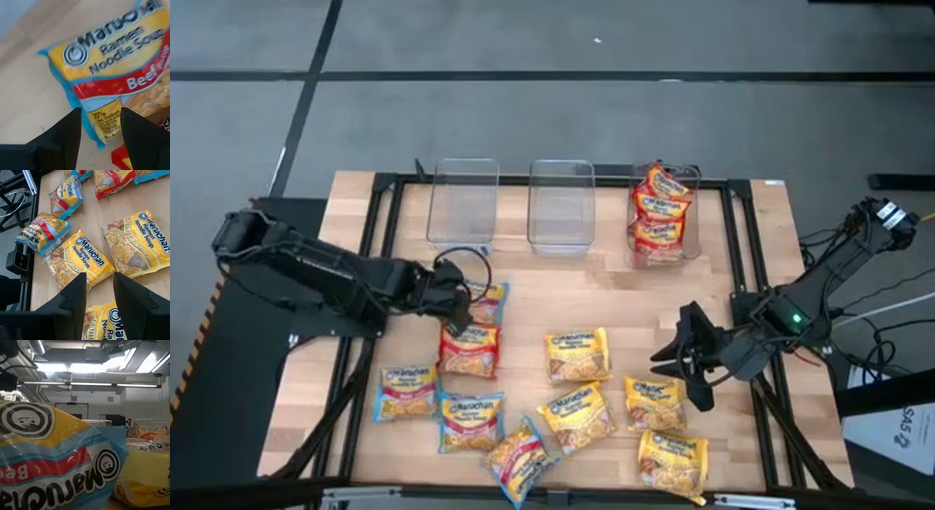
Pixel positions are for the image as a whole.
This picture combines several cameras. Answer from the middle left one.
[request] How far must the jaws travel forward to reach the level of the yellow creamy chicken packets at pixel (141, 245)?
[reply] 17 cm
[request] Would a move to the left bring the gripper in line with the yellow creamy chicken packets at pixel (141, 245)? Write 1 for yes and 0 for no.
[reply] 0
